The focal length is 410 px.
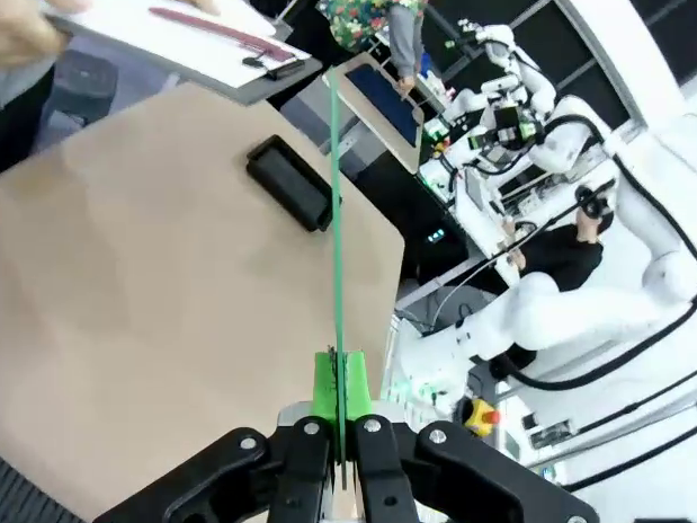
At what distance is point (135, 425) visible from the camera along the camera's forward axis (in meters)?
0.333

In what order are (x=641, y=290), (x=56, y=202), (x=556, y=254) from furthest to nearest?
(x=556, y=254)
(x=641, y=290)
(x=56, y=202)

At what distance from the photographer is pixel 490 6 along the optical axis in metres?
3.612

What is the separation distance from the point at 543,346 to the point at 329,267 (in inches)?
18.01

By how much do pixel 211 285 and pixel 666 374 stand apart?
286.7 centimetres

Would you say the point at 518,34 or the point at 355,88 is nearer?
the point at 355,88

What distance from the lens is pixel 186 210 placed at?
1.757 feet

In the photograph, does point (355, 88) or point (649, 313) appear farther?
point (355, 88)

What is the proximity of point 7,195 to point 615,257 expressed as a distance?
13.510 feet

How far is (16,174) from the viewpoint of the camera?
35.2 centimetres

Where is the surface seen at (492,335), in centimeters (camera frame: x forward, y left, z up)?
(83.9, -31.3, -15.9)

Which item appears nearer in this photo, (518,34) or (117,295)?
(117,295)

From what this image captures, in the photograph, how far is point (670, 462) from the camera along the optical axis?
1.711m

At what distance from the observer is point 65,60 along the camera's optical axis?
3.307 feet

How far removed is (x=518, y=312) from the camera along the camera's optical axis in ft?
2.568

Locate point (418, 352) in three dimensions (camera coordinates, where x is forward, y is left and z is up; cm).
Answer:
(93.7, -16.5, -21.3)

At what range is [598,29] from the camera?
3253 millimetres

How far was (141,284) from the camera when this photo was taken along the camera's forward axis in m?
0.424

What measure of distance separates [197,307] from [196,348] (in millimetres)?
55

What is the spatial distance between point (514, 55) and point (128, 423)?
6.798 feet

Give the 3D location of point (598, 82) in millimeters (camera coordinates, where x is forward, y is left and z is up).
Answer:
(3756, -2871, 2054)

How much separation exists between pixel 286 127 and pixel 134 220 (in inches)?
19.56

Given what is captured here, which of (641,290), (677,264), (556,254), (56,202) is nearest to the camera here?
(56,202)
